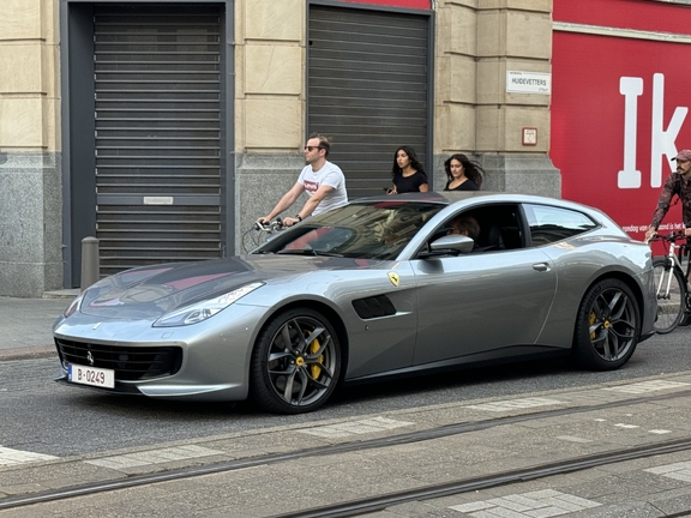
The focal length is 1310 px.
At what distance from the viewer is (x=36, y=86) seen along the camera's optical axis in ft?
48.9

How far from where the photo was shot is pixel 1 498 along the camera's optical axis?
5.58 m

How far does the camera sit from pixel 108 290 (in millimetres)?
8200

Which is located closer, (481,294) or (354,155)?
(481,294)

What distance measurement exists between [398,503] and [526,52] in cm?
1305

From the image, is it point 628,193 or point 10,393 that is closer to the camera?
point 10,393

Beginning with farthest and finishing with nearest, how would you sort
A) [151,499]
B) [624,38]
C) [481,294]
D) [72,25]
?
[624,38], [72,25], [481,294], [151,499]

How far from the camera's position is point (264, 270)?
320 inches

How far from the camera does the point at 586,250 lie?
9.45 m

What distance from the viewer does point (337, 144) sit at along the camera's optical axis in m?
16.3

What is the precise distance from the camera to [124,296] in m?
7.97

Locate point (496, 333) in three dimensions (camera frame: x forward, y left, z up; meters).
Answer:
(8.82, -1.01, -0.51)

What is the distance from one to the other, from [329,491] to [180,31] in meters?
10.4

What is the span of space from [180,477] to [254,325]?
167 centimetres

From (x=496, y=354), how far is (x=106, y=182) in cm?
775

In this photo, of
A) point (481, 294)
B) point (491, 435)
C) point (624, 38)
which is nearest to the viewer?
point (491, 435)

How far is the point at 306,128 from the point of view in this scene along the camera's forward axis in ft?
51.0

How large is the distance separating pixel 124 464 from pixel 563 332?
401 centimetres

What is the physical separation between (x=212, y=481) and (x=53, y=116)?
32.2ft

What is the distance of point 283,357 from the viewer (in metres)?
7.74

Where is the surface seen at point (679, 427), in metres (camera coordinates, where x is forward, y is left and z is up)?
(7.25, -1.85, -0.94)

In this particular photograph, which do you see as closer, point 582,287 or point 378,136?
point 582,287

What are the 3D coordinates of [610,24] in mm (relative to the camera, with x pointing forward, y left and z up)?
(19031, -3850, 3414)
